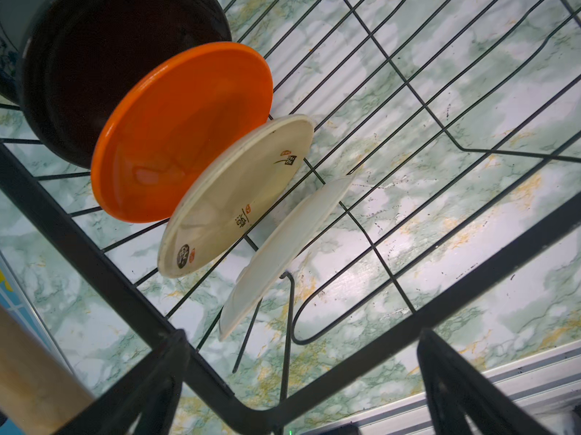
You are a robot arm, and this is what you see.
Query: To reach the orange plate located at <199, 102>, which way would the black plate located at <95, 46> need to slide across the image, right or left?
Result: right
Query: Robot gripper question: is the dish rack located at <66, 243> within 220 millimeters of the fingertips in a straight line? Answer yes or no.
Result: yes
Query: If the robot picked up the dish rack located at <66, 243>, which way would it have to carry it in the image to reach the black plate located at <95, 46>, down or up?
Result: up
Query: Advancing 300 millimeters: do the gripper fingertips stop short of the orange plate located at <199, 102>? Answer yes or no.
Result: no
